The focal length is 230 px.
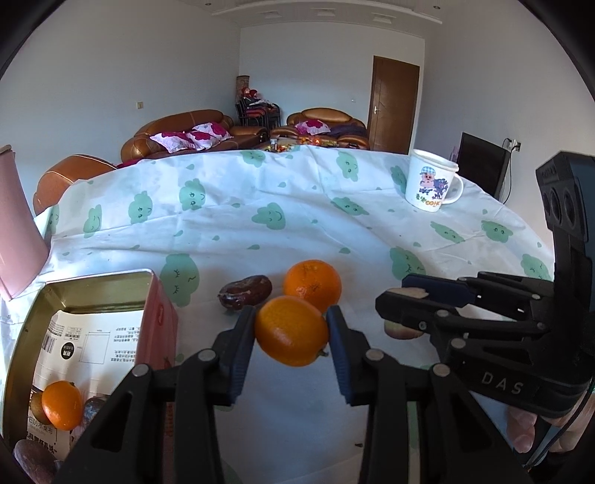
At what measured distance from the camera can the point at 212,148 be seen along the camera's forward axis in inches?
91.45

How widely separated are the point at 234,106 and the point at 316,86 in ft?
5.329

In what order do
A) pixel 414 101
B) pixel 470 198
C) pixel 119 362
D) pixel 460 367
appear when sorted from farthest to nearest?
pixel 414 101
pixel 470 198
pixel 119 362
pixel 460 367

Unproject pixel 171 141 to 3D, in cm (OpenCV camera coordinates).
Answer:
(-125.7, -118.4, 193.0)

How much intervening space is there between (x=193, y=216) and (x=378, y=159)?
37.3 centimetres

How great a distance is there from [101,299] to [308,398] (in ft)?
0.640

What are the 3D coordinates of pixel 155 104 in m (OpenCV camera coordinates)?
(-1.744, -1.922, 2.052)

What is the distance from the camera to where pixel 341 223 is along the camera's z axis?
0.935ft

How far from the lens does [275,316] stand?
0.107 meters

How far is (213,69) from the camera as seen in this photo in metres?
2.748

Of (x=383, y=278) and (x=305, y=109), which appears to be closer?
(x=383, y=278)

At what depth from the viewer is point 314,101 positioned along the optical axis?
11.561 ft

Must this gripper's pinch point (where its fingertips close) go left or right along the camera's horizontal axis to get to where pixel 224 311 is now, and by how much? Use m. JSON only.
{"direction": "left", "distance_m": 0.055}

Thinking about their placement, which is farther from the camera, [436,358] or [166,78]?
[166,78]

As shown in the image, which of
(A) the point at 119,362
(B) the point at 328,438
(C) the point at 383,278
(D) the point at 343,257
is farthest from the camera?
(D) the point at 343,257

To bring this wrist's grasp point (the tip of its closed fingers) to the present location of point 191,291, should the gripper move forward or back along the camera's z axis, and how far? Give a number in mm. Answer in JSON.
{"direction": "forward", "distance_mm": 62}

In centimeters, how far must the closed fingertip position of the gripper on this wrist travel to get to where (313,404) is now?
6.3

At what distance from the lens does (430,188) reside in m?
0.331

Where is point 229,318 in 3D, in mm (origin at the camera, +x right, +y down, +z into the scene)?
(-50, 51, 174)

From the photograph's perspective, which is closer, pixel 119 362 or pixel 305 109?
pixel 119 362

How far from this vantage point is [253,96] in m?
3.464

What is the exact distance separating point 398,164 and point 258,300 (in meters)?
0.438

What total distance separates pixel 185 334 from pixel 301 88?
4.561 meters

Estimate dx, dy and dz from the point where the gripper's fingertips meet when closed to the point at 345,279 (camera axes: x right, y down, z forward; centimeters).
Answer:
(5.3, -1.1, 8.5)

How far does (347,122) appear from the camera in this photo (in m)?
3.313

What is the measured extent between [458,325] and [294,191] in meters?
0.322

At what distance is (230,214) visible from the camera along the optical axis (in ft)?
1.005
